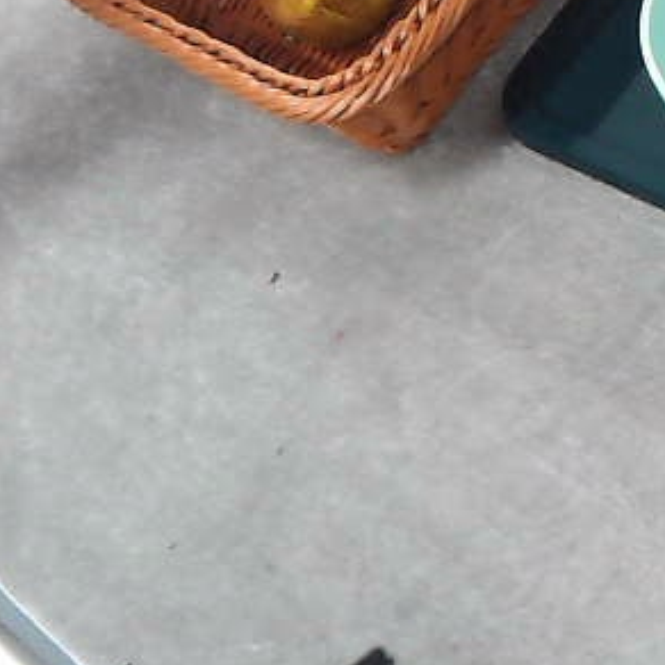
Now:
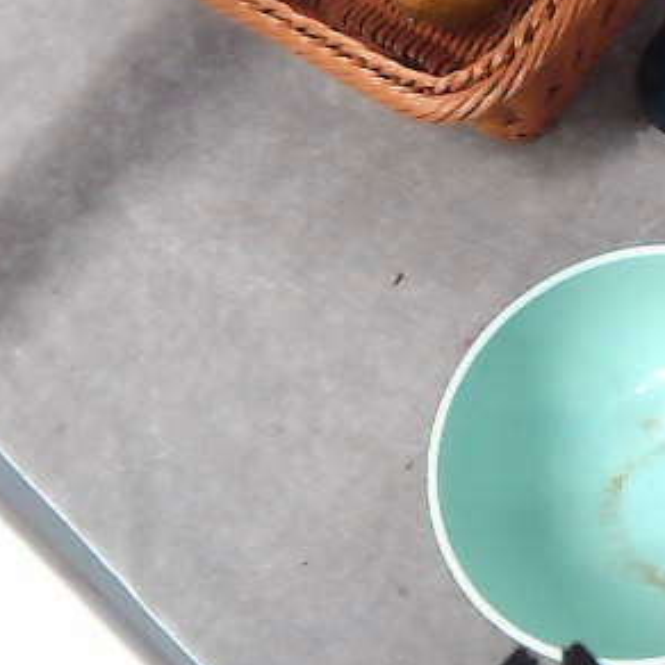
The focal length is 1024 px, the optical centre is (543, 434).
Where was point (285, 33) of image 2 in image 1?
[167, 41]
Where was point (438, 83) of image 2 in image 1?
[312, 85]
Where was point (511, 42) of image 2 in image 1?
[380, 51]
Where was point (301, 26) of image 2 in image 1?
[182, 34]
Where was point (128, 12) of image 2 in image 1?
[15, 31]
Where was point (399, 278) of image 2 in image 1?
[275, 277]
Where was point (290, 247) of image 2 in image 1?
[168, 248]
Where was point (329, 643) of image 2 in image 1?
[195, 621]
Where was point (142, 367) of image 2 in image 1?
[14, 364]
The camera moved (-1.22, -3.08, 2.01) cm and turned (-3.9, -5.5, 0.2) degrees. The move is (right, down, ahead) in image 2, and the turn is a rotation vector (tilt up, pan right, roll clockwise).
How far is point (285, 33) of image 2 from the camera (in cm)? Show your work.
In image 1: (167, 41)
Lens distortion: small
Corrected for the turn = (167, 41) rotated by (3.9, 5.5, -0.2) degrees = (265, -27)
Parallax in y = -27 - 33 = -60 px
Pixels from centre = -27 - 434 = -461 px
Depth = (focal length * move down - pixels from centre * move ahead) / parallax = (1024 * (-3.08) - (-461) * 2.01) / (-60) = (-3153.92 - (-926.61)) / (-60) = -2227.31 / (-60) = 37.1 cm
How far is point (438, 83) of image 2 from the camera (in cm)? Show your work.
In image 1: (312, 85)
Lens distortion: small
Corrected for the turn = (312, 85) rotated by (3.9, 5.5, -0.2) degrees = (408, 13)
Parallax in y = 13 - 83 = -70 px
Pixels from centre = 13 - 434 = -421 px
Depth = (focal length * move down - pixels from centre * move ahead) / parallax = (1024 * (-3.08) - (-421) * 2.01) / (-70) = (-3153.92 - (-846.21)) / (-70) = -2307.71 / (-70) = 33.0 cm
